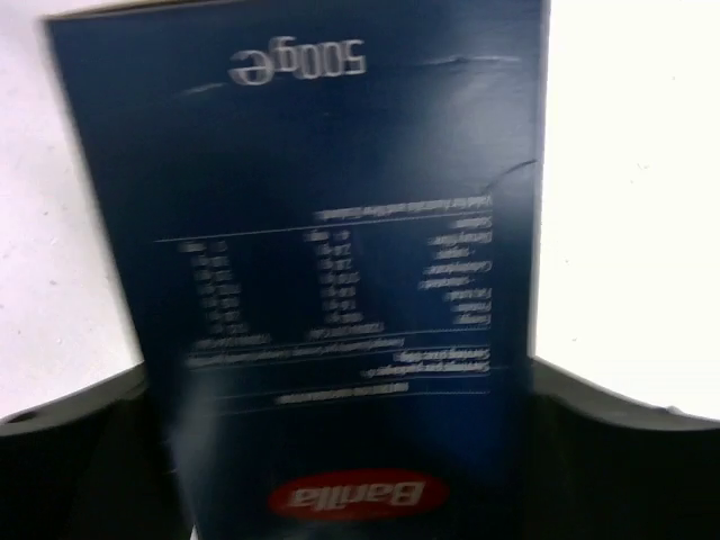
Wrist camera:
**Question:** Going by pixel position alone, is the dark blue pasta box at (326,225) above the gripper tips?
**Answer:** Yes

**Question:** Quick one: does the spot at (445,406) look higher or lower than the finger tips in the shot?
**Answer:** Lower

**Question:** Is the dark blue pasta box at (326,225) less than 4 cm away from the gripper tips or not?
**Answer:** No

